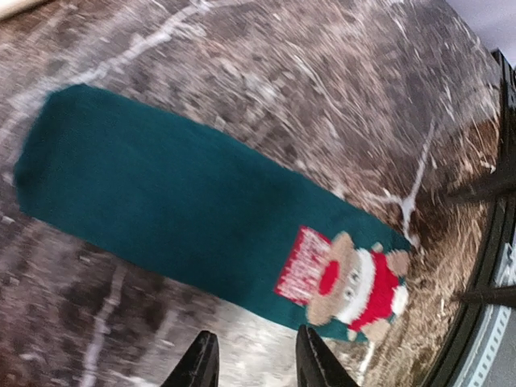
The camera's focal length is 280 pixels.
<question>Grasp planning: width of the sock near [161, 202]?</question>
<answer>7.8 cm</answer>
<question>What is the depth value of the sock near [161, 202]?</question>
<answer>13.5 cm</answer>
